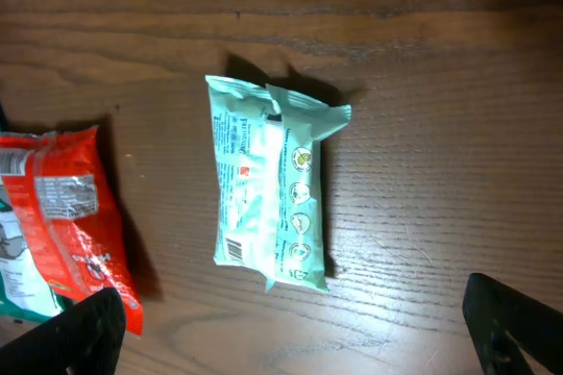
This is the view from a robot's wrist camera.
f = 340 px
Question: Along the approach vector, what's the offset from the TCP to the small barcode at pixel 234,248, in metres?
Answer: Something like 0.108 metres.

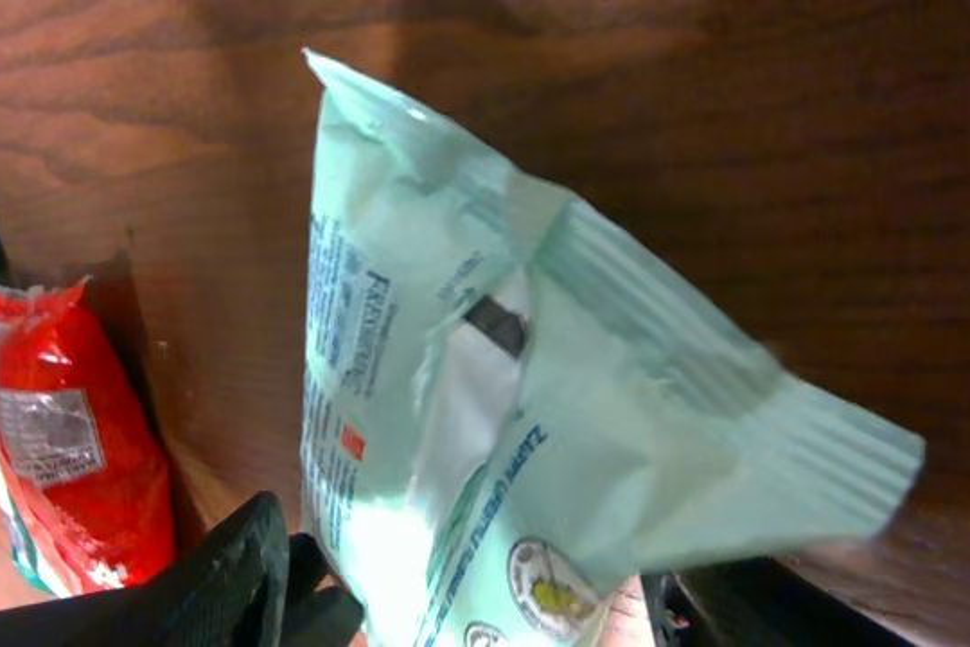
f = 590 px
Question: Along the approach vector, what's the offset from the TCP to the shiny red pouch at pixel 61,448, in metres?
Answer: Something like 0.076 metres.

